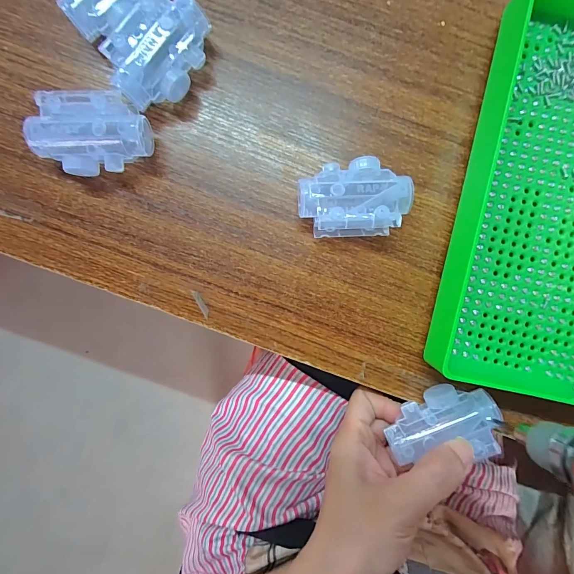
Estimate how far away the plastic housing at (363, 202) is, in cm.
20.9
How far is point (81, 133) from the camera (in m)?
0.194
